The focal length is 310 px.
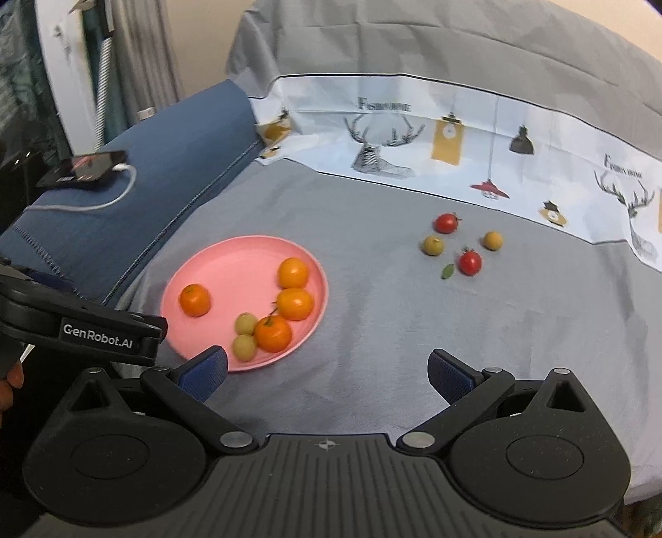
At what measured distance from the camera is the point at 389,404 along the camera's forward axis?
277 mm

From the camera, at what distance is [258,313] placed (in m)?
0.347

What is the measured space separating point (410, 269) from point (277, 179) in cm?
30.1

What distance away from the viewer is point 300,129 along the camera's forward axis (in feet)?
2.187

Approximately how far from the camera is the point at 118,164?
0.311 m

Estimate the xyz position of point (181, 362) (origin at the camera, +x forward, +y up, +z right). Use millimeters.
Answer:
(302, -91, -161)

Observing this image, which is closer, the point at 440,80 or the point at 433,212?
the point at 433,212

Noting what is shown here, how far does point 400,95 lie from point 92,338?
671 mm

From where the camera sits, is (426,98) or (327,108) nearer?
(426,98)

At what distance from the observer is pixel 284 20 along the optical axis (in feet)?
1.706

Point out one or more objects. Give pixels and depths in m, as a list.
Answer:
- small green leaf (447, 271): 0.391 m

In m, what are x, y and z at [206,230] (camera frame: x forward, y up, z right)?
(0.437, 0.072, -0.184)

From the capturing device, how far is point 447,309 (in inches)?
13.80

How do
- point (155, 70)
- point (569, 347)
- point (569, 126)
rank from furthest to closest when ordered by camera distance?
point (155, 70) → point (569, 126) → point (569, 347)

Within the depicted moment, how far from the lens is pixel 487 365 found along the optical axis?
0.966 feet

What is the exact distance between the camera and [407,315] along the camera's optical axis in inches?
13.66

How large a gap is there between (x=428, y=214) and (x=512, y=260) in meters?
0.154

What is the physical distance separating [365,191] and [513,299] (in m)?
0.307
